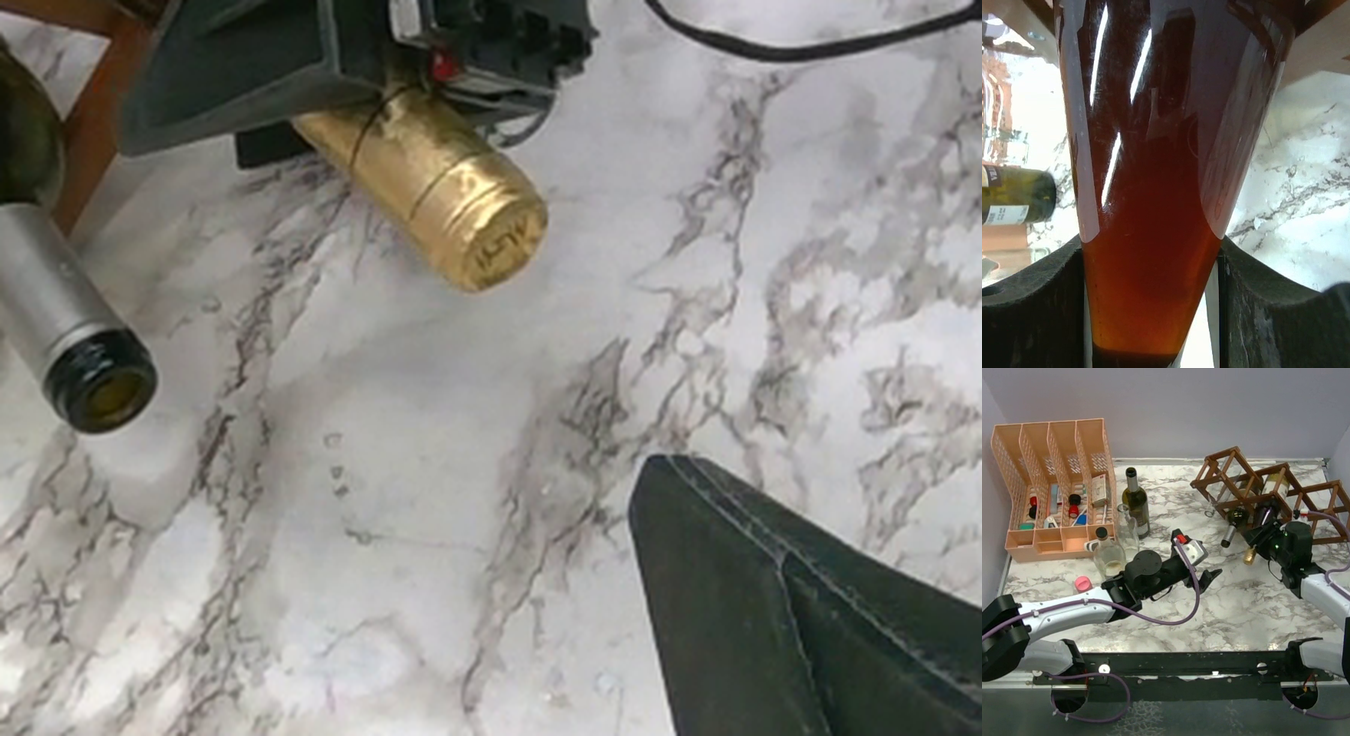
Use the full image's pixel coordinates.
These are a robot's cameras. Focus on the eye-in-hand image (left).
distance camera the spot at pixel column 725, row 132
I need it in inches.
About 19.2 in

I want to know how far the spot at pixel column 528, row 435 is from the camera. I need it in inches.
About 16.2 in

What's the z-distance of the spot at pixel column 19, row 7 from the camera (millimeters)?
About 366 mm

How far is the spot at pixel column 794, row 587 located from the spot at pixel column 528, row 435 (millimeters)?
About 306 mm

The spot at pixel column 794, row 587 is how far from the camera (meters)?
About 0.106 m

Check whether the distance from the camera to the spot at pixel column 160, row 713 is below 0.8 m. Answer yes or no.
Yes

